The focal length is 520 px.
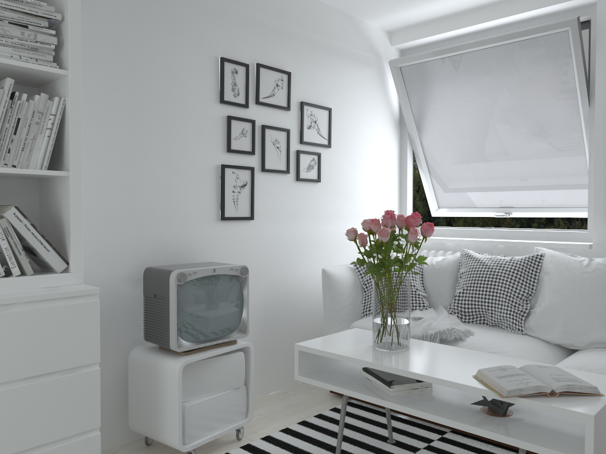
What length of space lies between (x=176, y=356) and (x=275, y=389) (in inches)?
43.5

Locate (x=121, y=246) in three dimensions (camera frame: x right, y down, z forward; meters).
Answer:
(-0.85, 0.09, 2.46)

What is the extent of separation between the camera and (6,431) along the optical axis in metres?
1.70

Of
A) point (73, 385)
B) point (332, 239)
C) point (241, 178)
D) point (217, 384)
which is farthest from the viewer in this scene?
point (332, 239)

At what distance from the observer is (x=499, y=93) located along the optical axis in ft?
11.7

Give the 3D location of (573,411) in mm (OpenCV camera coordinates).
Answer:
(802, 548, 1555)

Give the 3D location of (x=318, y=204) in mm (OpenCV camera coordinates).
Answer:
(104, -147, 3466)

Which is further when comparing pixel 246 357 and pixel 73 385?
pixel 246 357

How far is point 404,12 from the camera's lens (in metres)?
3.63

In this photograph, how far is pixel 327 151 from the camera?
3.52 m

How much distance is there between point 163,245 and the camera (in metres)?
2.62

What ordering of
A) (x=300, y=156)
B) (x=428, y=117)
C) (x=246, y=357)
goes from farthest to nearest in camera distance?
(x=428, y=117) > (x=300, y=156) > (x=246, y=357)

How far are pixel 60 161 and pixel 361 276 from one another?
191 cm

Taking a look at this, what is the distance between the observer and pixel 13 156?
1874 millimetres

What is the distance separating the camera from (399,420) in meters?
2.77

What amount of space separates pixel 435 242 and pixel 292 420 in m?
1.66

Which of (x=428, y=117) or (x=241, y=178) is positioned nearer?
(x=241, y=178)

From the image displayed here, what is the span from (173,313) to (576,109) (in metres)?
2.76

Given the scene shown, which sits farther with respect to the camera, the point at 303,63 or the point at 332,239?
the point at 332,239

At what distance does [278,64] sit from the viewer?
3.17 metres

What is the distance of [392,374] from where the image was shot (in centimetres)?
222

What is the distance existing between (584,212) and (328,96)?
1927 millimetres

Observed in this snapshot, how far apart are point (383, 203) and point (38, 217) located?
2.51 m
